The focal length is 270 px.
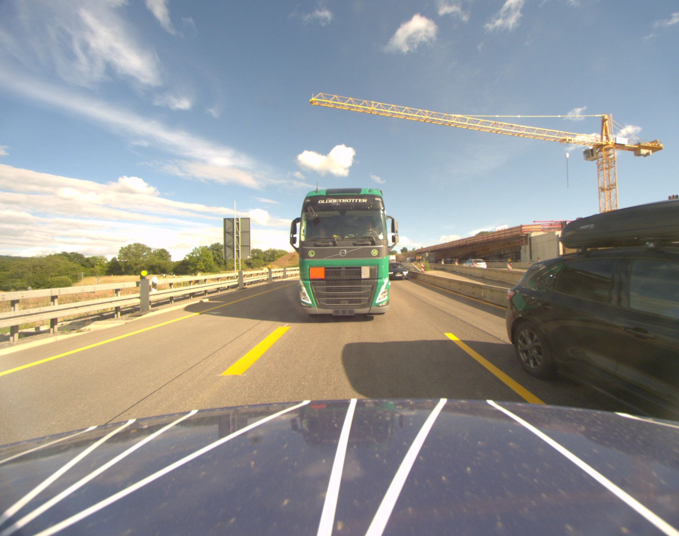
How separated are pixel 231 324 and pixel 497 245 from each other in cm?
5140

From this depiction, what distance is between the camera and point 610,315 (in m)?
2.51

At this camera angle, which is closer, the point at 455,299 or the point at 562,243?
the point at 562,243

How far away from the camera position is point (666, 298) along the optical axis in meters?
2.56

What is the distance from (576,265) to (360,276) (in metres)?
4.29

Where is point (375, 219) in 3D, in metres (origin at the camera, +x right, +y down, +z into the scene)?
(0.99, -1.32, 7.15)

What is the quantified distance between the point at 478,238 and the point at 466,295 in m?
45.3

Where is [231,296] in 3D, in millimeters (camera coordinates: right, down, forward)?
(-5972, 1589, 15088)

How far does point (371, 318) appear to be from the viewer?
788 cm

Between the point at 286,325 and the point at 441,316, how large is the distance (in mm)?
4576

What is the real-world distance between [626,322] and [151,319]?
11432 mm

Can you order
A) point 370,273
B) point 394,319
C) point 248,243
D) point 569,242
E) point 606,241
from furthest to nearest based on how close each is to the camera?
1. point 248,243
2. point 394,319
3. point 370,273
4. point 569,242
5. point 606,241

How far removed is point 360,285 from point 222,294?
37.3 feet

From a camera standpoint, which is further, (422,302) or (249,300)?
(249,300)

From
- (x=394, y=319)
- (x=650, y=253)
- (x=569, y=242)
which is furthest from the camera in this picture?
(x=394, y=319)

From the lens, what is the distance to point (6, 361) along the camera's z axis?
18.1 ft

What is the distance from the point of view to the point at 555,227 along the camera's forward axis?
3823 cm

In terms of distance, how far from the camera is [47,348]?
245 inches

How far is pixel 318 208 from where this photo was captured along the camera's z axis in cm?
697

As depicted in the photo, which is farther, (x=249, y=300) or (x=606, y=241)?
(x=249, y=300)

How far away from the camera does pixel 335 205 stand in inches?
269

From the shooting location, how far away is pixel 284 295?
14.5 meters

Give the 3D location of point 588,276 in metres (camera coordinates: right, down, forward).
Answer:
(2.50, 0.09, 2.53)
